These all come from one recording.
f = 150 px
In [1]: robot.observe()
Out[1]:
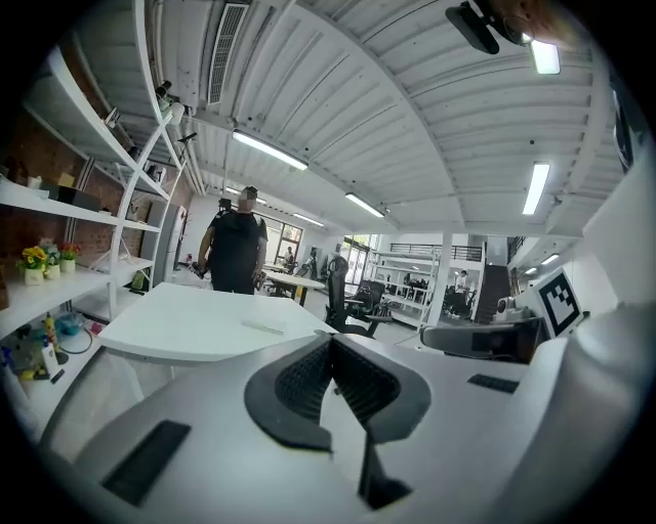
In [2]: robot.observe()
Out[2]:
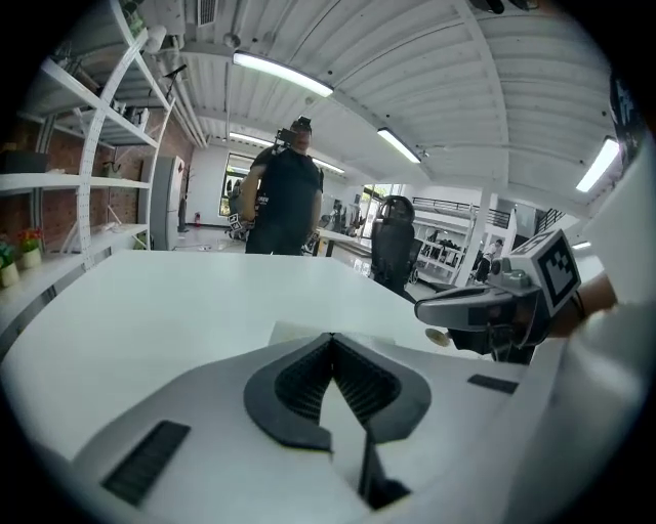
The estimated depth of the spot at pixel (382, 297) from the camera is 0.40 meters.
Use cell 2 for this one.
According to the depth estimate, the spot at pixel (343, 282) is 0.46 meters from the camera.
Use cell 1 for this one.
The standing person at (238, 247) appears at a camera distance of 1.31 meters.
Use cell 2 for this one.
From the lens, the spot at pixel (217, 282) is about 0.29 meters away.
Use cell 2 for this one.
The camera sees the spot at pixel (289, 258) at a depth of 0.57 meters.
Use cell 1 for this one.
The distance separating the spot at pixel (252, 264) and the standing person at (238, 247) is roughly 0.21 meters.
